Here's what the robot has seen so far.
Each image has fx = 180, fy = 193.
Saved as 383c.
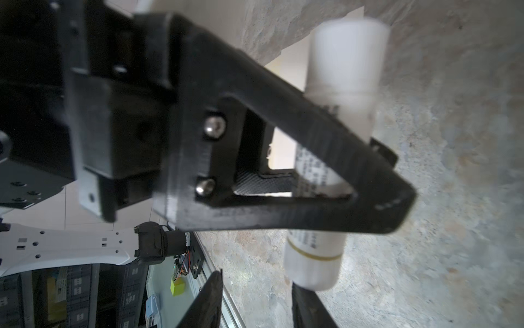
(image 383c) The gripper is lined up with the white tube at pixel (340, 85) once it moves 2.8 cm right and 8.6 cm up.
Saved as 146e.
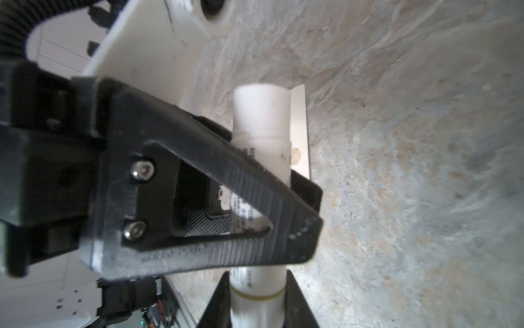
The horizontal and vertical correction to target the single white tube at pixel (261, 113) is 0.4 cm right and 7.6 cm up.
